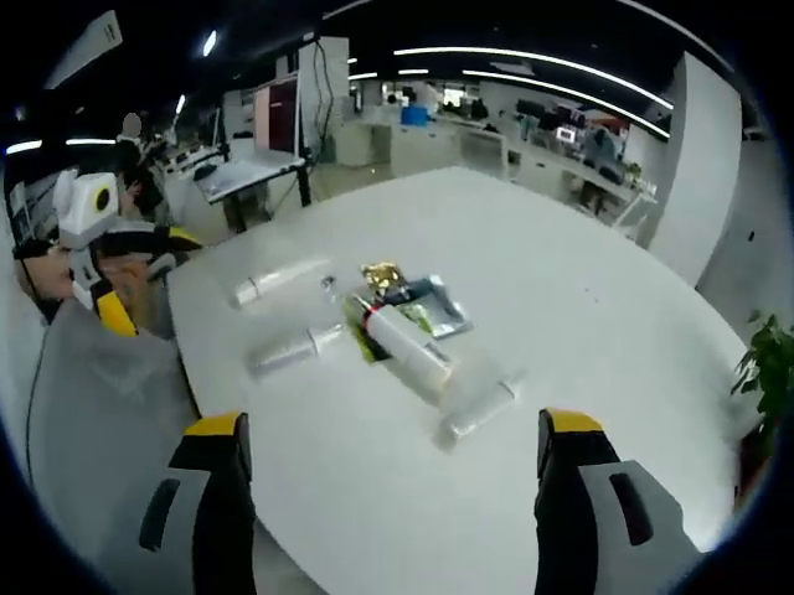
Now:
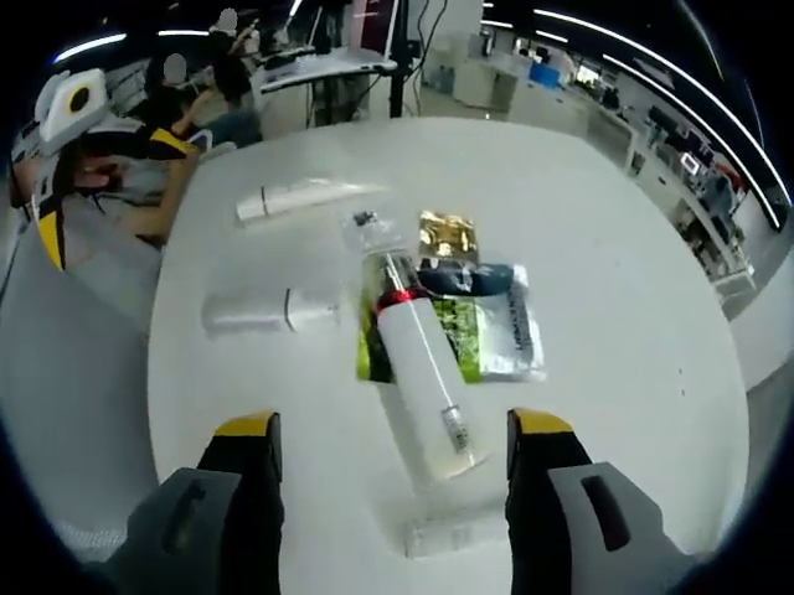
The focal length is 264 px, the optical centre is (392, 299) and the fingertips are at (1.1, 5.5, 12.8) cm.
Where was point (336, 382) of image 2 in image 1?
[356, 370]
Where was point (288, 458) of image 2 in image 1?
[346, 423]
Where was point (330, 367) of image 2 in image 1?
[347, 364]
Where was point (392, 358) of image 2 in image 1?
[384, 345]
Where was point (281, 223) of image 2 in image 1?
[268, 299]
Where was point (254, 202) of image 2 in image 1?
[249, 288]
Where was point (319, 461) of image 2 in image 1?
[367, 416]
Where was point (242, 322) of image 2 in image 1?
[284, 357]
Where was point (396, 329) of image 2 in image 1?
[380, 324]
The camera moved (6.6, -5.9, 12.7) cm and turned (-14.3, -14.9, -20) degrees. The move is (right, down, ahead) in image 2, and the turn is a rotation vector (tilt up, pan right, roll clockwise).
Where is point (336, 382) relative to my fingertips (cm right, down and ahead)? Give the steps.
Match in image 1: (356, 370)
Lens distortion: small
Corrected for the turn = (356, 370) rotated by (14.3, 14.9, 20) degrees = (414, 299)
Disparity in y = 299 - 382 = -83 px
Pixels from centre = 299 - 299 = 0 px
Depth = (focal length * move down - pixels from centre * move ahead) / disparity = (264 * (-5.9) - 0 * 12.7) / (-83) = (-1557.6 - 0) / (-83) = -1557.6 / (-83) = 18.8 cm
Right of the camera: about -4.2 cm
Down from the camera: about 6.2 cm
Offset = (right, down, depth) - fingertips = (-4.2, 6.2, 18.8) - (1.1, 5.5, 12.8) = (-5.3, 0.7, 6.0) cm
Between the fingers? no
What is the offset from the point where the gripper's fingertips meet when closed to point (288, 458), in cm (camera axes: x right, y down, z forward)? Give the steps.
Match in image 1: (346, 423)
Lens distortion: too large to triangulate
Depth: about 15.1 cm
Right of the camera: about -7.4 cm
Down from the camera: about 11.2 cm
Offset = (right, down, depth) - fingertips = (-7.4, 11.2, 15.1) - (1.1, 5.5, 12.8) = (-8.5, 5.7, 2.3) cm
Between the fingers? no
